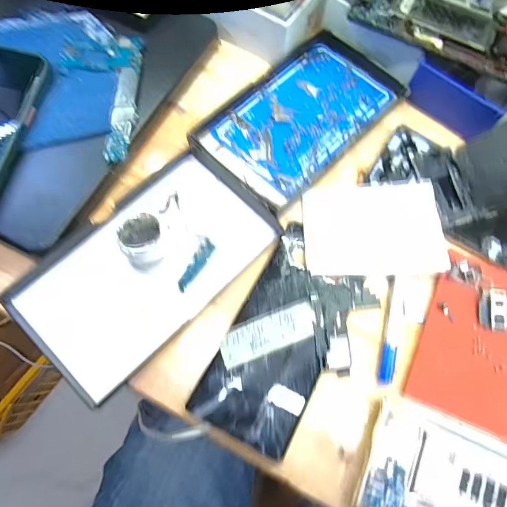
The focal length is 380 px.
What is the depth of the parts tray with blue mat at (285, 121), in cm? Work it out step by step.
Edge pixels: (234, 175), (361, 54)
Actual size ≈ 15.0 cm
Apparent size = √((361 − 234)² + (175 − 54)²) = 175 px
Depth = focal length × actual size / apparent size = 380 × 15.0 / 175 = 32.6 cm
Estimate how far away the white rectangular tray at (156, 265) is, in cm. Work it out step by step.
Edge pixels: (52, 364), (241, 185)
Actual size ≈ 18.9 cm
Apparent size = √((241 − 52)² + (364 − 185)²) = 260 px
Depth = focal length × actual size / apparent size = 380 × 18.9 / 260 = 27.6 cm
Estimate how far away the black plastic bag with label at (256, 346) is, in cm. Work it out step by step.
Edge pixels: (308, 272), (218, 428)
Actual size ≈ 12.4 cm
Apparent size = √((308 − 218)² + (428 − 272)²) = 180 px
Depth = focal length × actual size / apparent size = 380 × 12.4 / 180 = 26.2 cm
